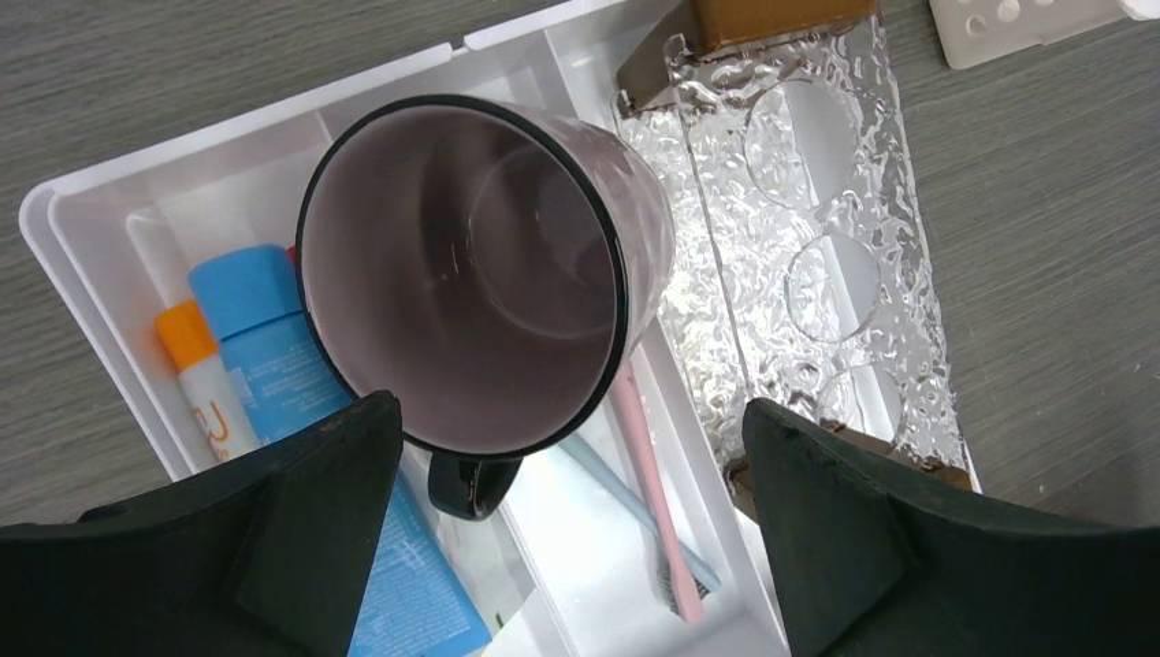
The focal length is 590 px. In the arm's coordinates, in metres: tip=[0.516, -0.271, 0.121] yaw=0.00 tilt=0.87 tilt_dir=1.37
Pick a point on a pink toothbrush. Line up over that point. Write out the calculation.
Pink toothbrush: pixel (625, 396)
Where the gripper would land: (569, 403)
Offset right in the image ~ 0.042 m
Offset up in the image ~ -0.011 m
Image right, in the arm's axes = (cos(yaw), sin(yaw)) = (cos(0.00), sin(0.00)) = (1.000, 0.000)
Image up, in the arm's axes = (-sin(yaw), cos(yaw)) = (0.000, 1.000)
Move = offset right * image right + offset up * image up = 0.042 * (1.000, 0.000) + (-0.011) * (0.000, 1.000) = (0.042, -0.011) m
Target = tip + move = (0.516, -0.271) + (0.042, -0.011) = (0.558, -0.282) m
Length of the move = sqrt(0.042**2 + (-0.011)**2) = 0.043 m
Lined up before the move (within 0.02 m)? 0.043 >= 0.02, so no
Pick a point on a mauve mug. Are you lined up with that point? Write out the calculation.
Mauve mug: pixel (484, 219)
Where the gripper would land: (569, 403)
Offset right in the image ~ -0.015 m
Offset up in the image ~ 0.057 m
Image right, in the arm's axes = (cos(yaw), sin(yaw)) = (cos(0.00), sin(0.00)) = (1.000, 0.000)
Image up, in the arm's axes = (-sin(yaw), cos(yaw)) = (0.000, 1.000)
Move = offset right * image right + offset up * image up = -0.015 * (1.000, 0.000) + 0.057 * (0.000, 1.000) = (-0.015, 0.057) m
Target = tip + move = (0.516, -0.271) + (-0.015, 0.057) = (0.501, -0.214) m
Length of the move = sqrt((-0.015)**2 + 0.057**2) = 0.059 m
Lined up (within 0.02 m)? 0.059 >= 0.02, so no
